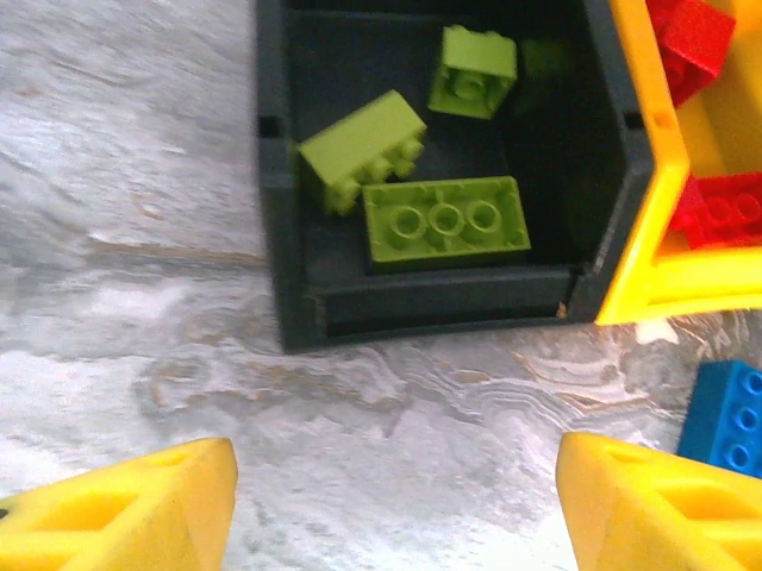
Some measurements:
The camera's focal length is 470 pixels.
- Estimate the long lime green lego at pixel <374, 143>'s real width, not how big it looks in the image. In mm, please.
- Around 28 mm across.
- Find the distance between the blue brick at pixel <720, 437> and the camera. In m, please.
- I'd say 0.189 m.
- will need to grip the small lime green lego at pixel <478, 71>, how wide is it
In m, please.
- 0.034 m or so.
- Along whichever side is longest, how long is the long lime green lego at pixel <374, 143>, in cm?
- around 4.9 cm
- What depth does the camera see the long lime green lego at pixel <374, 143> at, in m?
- That's 0.180 m.
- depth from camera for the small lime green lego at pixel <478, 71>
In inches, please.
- Maybe 7.8 in.
